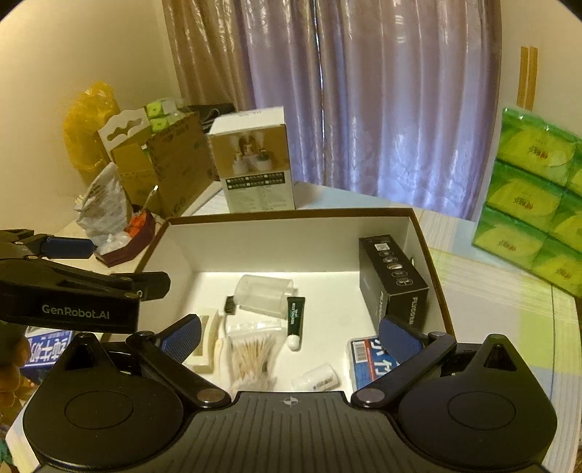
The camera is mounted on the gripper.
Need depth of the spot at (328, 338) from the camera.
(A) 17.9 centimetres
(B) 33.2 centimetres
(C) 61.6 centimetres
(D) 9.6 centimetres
(B)
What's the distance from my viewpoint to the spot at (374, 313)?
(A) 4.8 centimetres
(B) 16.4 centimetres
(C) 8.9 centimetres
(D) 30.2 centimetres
(D)
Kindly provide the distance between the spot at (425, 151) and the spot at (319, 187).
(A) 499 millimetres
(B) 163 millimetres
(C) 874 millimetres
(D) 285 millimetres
(C)
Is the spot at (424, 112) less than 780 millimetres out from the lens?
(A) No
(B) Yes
(A)
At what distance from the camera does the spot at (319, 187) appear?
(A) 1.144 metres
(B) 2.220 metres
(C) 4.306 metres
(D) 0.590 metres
(D)
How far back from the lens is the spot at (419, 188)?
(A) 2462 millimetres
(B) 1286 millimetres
(B)
